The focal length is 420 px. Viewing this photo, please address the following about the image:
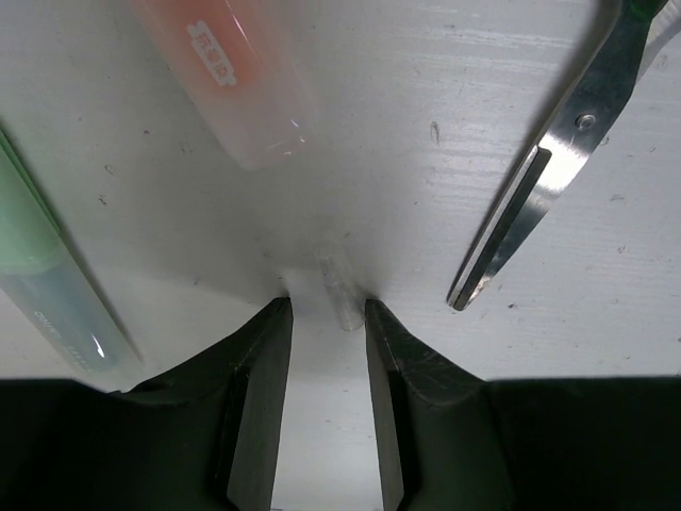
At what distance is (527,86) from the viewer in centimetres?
9.6

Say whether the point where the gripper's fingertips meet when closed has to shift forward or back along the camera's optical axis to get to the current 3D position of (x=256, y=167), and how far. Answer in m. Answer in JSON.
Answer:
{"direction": "back", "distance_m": 0.043}

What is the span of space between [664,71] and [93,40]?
129 millimetres

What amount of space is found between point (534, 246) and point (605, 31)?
0.059 metres

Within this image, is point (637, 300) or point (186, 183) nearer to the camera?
point (186, 183)

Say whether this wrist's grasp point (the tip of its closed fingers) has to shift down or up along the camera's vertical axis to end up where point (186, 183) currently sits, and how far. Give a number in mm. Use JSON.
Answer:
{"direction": "up", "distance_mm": 38}

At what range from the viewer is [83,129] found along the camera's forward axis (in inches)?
4.21

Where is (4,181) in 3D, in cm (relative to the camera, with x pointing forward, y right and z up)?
(10.6, -8.7, 2.1)

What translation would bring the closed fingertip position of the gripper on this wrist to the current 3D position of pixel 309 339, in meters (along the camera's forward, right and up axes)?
(0.011, -0.007, -0.014)

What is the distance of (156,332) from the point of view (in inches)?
6.33

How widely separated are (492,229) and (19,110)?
13.0cm

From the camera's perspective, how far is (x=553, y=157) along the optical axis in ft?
0.342

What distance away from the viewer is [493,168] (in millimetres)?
110

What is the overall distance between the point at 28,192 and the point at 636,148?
0.161 meters

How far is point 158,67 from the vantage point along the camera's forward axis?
97mm

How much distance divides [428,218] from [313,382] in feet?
0.311

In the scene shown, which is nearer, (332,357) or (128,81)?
(128,81)

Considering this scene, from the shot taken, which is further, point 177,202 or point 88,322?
point 88,322

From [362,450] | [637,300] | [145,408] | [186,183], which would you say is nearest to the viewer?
[145,408]

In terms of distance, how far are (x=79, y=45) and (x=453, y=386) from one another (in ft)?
0.355

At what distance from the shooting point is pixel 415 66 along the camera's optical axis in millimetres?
94

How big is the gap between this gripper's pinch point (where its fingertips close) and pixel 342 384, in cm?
4.8

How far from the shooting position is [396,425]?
0.067 meters

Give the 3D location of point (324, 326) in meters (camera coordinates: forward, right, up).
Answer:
(0.155, -0.007, -0.024)

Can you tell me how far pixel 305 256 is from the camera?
13.3 cm

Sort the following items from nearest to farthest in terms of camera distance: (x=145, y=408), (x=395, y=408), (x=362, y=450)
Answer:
1. (x=145, y=408)
2. (x=395, y=408)
3. (x=362, y=450)

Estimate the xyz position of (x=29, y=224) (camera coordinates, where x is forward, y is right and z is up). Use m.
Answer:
(0.114, -0.087, 0.010)
